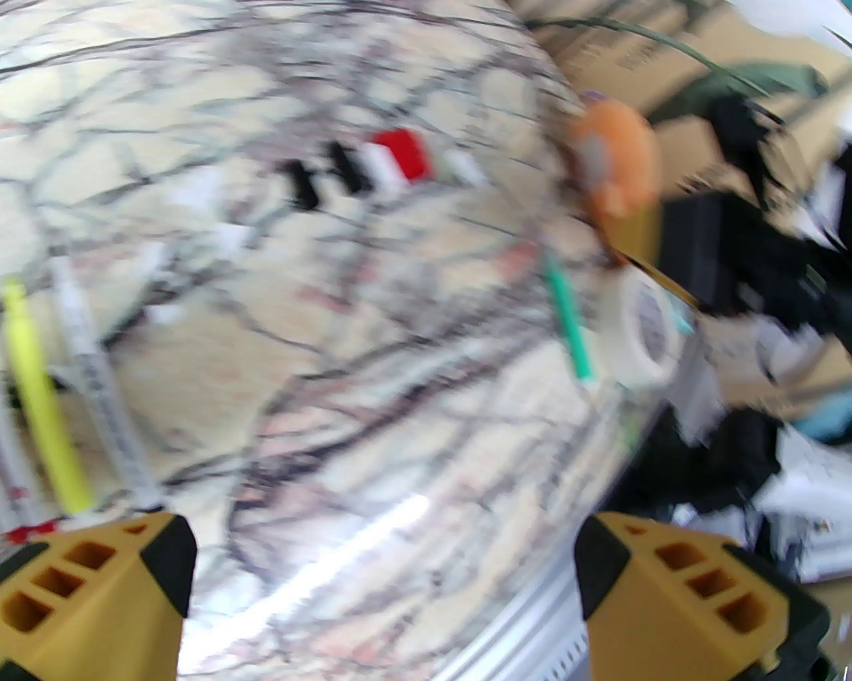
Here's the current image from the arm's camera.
From the yellow marker barrel located at (40,399), is the gripper toward the left or right edge of the image? -> right
Toward which side of the photo does the whitish barrel located at (93,378) have to be moved to sit in line with the gripper? -> right
